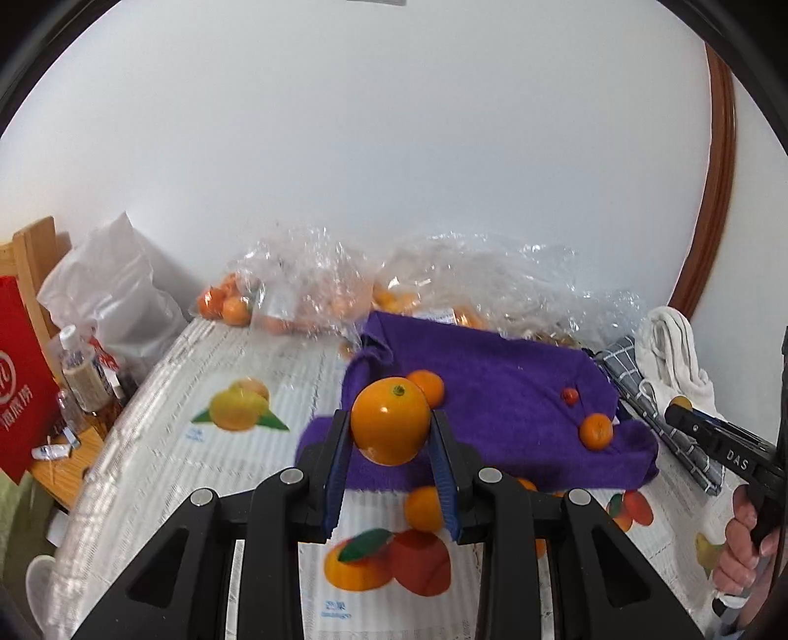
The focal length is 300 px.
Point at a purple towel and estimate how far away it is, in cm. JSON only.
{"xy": [505, 405], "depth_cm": 30.9}
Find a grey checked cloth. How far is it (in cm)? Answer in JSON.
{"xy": [616, 361], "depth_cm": 39.2}
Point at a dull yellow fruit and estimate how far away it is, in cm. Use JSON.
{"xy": [234, 409], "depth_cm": 23.8}
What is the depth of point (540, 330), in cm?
39.7
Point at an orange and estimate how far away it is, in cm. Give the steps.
Location: (389, 414)
Edges: (390, 377), (390, 465)
Span in the image = 465 - 377 = 88 px
Real span ≈ 3.4 cm
Distance = focal length * real span / span in the image = 300 * 3.4 / 88 = 11.6 cm
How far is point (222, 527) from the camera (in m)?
0.061
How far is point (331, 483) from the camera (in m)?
0.078
